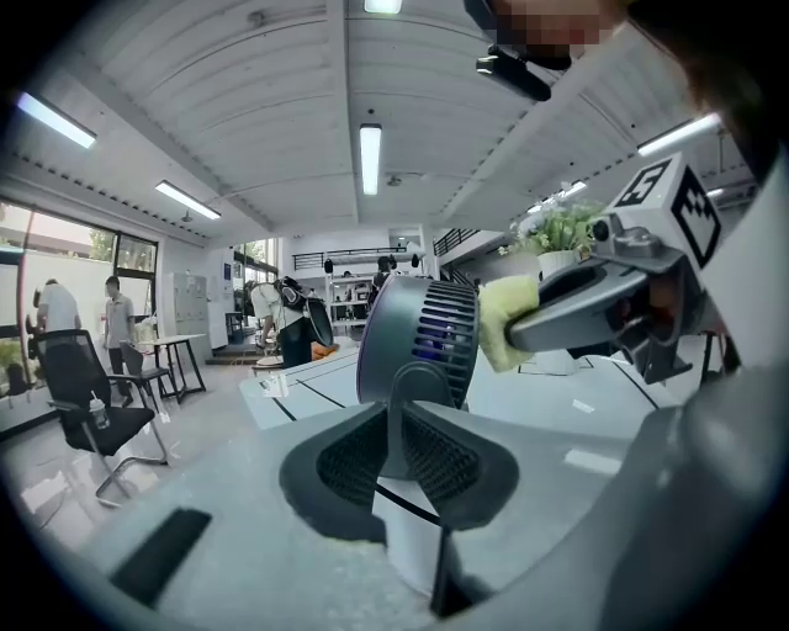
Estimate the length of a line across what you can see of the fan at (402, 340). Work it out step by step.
Actual span ≈ 8.4 cm
Edges: (362, 338), (477, 344)
Span in the image = √((477 − 362)² + (344 − 338)²) = 115 px
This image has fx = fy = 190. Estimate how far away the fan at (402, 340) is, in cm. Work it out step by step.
Distance = focal length × actual span ÷ span in the image = 190 × 8.4 ÷ 115 = 13.9 cm
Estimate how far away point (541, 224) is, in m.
0.286
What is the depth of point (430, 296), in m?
0.145
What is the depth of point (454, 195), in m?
3.095
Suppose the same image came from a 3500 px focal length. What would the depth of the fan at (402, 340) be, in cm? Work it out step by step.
Distance = focal length × actual span ÷ span in the image = 3500 × 8.4 ÷ 115 = 255.7 cm
